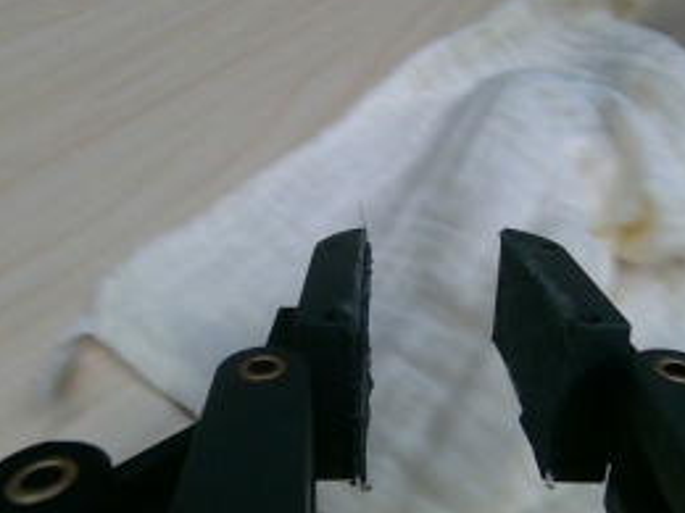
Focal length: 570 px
Operator: Which one is deeper in the image, pixel column 396, row 80 or pixel column 362, row 222?
Robot: pixel column 396, row 80
Operator: Which one is deeper in the image, pixel column 407, row 140 or pixel column 517, row 448?
Robot: pixel column 407, row 140
Operator: Which one is deeper in the image, pixel column 317, row 182 or pixel column 422, row 11?
Robot: pixel column 422, row 11
Operator: what is distance of pixel column 620, row 1 to the camera
Robot: 29.5 centimeters
Operator: So how far is pixel column 317, row 182 from pixel column 620, row 1?
Robot: 20.9 centimeters
